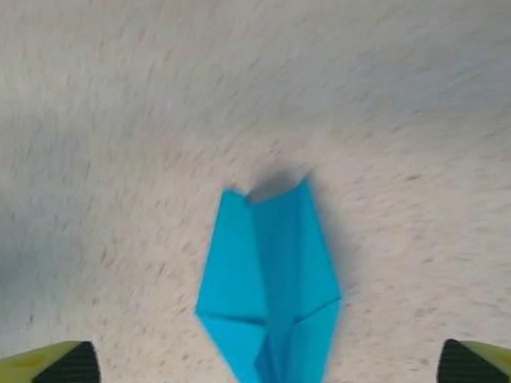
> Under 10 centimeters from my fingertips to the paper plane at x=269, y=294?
nope
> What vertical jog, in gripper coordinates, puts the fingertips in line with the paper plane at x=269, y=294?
down: 10.2 centimeters
